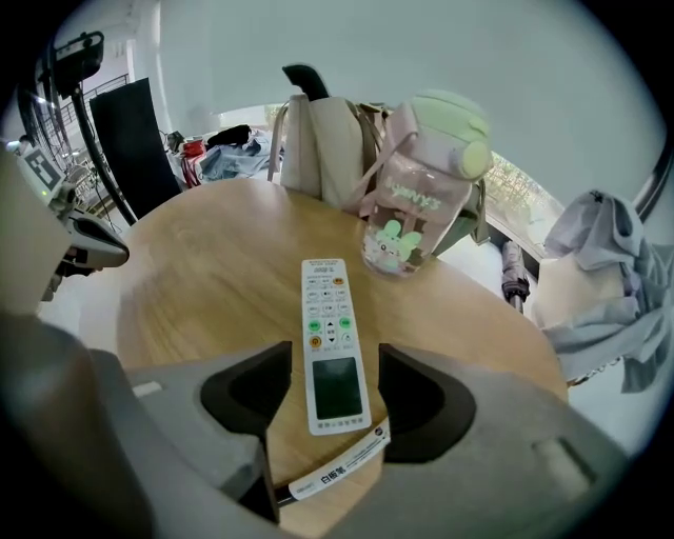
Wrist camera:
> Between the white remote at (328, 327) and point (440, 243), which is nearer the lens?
the white remote at (328, 327)
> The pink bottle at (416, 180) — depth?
9.9 cm
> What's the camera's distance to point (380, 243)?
15.2 cm
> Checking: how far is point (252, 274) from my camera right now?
17.5 cm
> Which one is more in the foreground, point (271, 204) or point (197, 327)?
point (197, 327)
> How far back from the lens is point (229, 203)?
26.5 cm
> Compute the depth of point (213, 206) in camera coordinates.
25.7 cm
